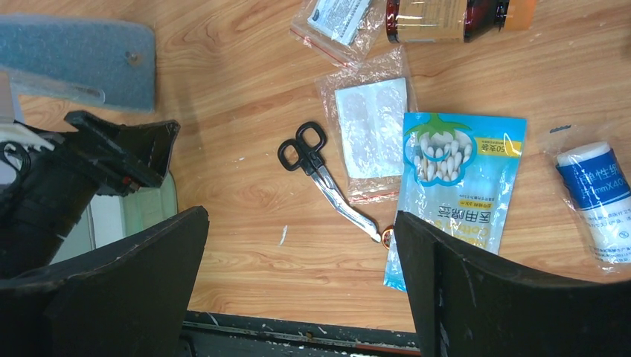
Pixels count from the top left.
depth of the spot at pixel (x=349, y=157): 0.32 metres
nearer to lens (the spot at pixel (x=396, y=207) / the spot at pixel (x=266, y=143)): The spot at pixel (x=396, y=207)
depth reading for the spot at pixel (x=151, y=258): 0.10 metres
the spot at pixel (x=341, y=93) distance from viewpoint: 0.31 metres
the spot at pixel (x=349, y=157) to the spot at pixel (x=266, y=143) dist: 0.11 metres
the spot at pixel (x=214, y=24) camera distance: 0.37 metres
